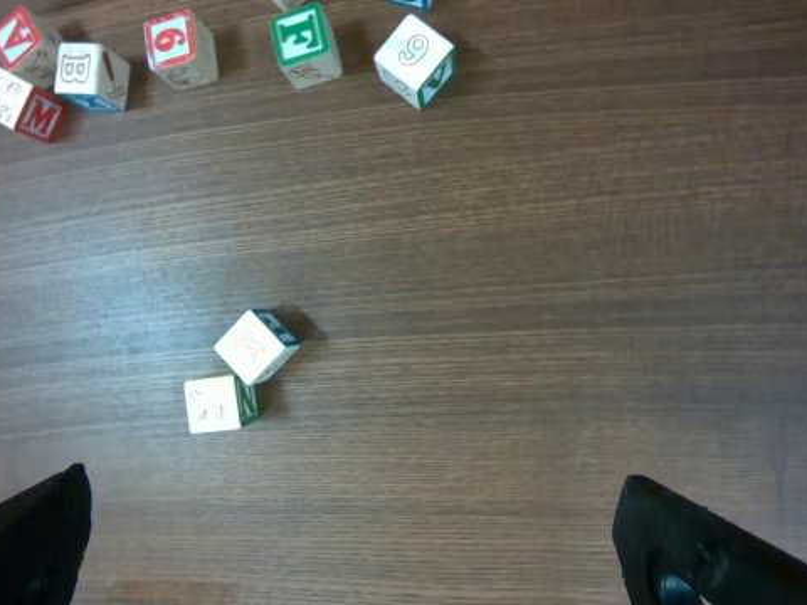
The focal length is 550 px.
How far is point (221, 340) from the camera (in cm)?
29.9
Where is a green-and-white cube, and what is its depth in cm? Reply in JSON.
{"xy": [221, 400], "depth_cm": 29.7}
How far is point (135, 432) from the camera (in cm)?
34.0
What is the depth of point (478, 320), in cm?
30.1
